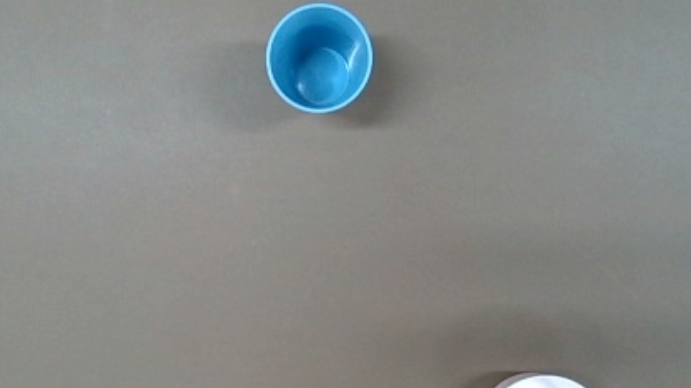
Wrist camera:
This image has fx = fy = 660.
Tell me the width of the cup at (319, 53) in the real world.
[1] 8.7 centimetres
[2] 2.8 centimetres
[3] 4.1 centimetres
[4] 6.0 centimetres
[1]
